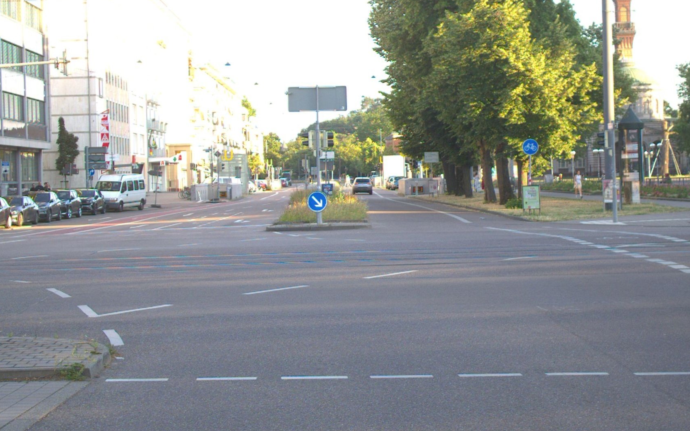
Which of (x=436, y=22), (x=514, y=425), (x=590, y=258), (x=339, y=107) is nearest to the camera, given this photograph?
(x=514, y=425)

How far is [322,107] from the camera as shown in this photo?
4727 cm

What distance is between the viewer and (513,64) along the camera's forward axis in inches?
2328

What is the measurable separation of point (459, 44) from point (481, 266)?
43178 millimetres

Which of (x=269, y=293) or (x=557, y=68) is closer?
(x=269, y=293)

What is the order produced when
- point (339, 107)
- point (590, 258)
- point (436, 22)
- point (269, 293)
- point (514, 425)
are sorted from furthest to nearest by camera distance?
1. point (436, 22)
2. point (339, 107)
3. point (590, 258)
4. point (269, 293)
5. point (514, 425)

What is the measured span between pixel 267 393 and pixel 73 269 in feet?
49.0

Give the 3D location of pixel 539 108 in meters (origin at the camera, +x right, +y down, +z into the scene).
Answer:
(8.62, -4.70, 61.66)

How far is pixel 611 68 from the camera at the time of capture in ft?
203

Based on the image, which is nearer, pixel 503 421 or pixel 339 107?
pixel 503 421

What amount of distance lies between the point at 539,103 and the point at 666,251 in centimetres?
3644

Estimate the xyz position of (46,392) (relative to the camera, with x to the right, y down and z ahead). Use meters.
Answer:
(-2.22, 1.31, 10.40)

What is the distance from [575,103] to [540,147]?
8.28 metres

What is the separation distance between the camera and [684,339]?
44.8 feet

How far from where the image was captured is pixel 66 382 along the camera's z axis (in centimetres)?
1094

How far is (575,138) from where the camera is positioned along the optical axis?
6071 centimetres

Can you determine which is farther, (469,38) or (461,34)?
(461,34)

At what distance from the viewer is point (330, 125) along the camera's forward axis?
47.3 m

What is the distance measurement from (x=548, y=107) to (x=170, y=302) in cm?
4406

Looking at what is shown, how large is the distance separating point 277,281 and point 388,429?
11876 mm

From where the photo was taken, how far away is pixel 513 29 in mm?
59317

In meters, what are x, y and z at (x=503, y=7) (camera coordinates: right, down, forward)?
(6.83, -8.90, 59.95)

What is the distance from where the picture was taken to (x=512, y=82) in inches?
2354
